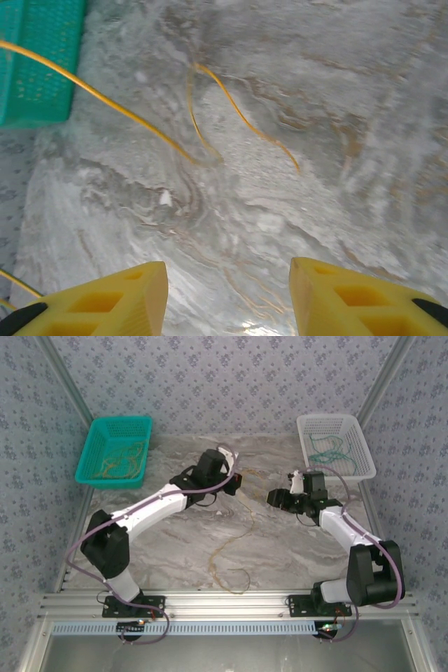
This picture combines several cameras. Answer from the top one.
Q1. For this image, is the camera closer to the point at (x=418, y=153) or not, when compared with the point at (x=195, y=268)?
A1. Yes

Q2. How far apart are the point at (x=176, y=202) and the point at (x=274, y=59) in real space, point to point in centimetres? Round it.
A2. 17 cm

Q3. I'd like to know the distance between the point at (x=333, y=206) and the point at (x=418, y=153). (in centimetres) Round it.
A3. 6 cm

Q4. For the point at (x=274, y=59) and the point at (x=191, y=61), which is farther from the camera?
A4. The point at (x=191, y=61)

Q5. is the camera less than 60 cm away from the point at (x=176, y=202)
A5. Yes

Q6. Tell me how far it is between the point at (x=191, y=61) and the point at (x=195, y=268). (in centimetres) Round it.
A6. 22 cm

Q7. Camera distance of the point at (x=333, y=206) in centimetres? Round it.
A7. 18 cm

